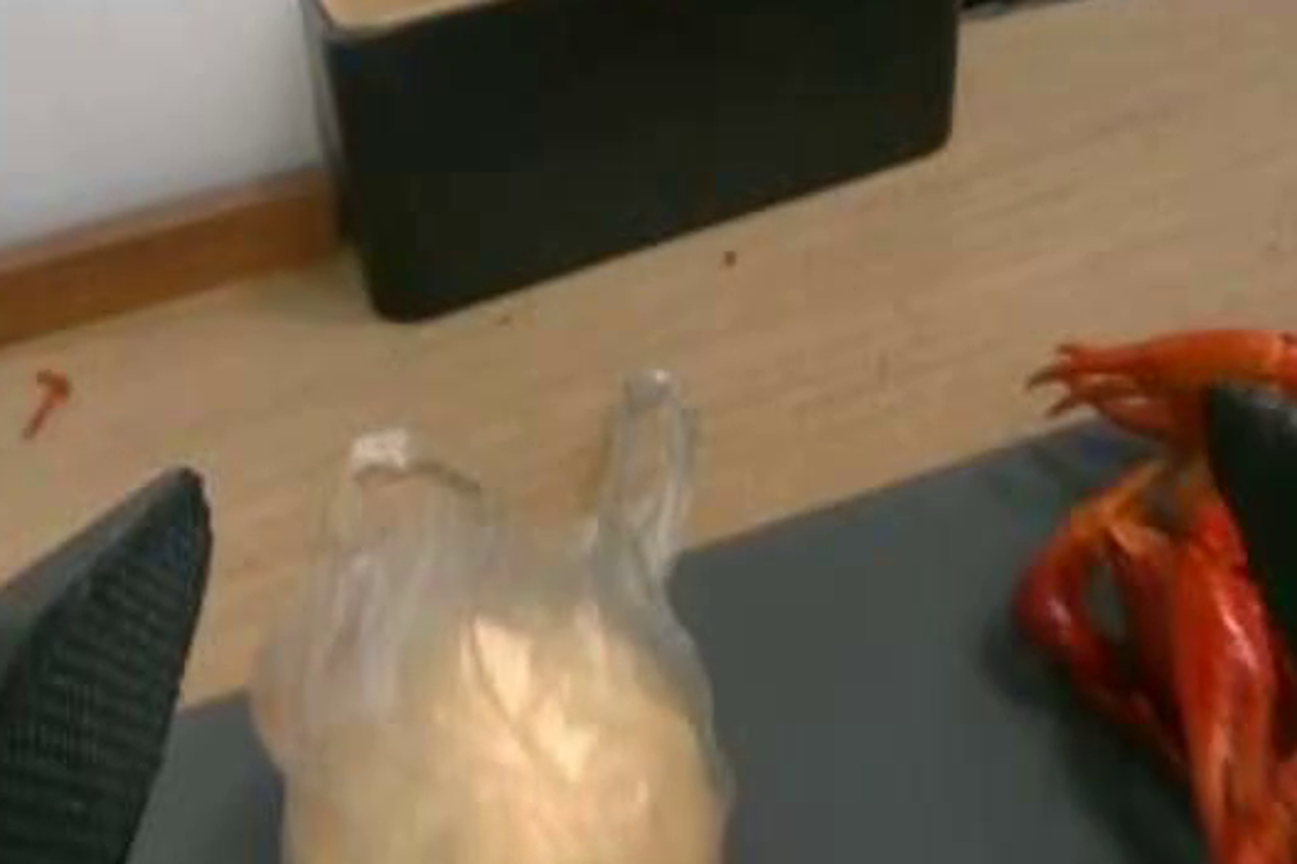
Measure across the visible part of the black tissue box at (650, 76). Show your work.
Physical size ≈ 21.9 cm
Edge pixels: (328, 149), (954, 9)
Size in the image = √((954 − 328)² + (149 − 9)²) = 641 px
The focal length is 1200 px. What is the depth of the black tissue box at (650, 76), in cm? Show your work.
Distance = focal length × physical size / size in the image = 1200 × 21.9 / 641 = 41.0 cm
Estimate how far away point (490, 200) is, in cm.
38.3
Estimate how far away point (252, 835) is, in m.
0.24
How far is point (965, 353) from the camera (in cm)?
34.2
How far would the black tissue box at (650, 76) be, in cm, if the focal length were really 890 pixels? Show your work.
Distance = focal length × physical size / size in the image = 890 × 21.9 / 641 = 30.4 cm
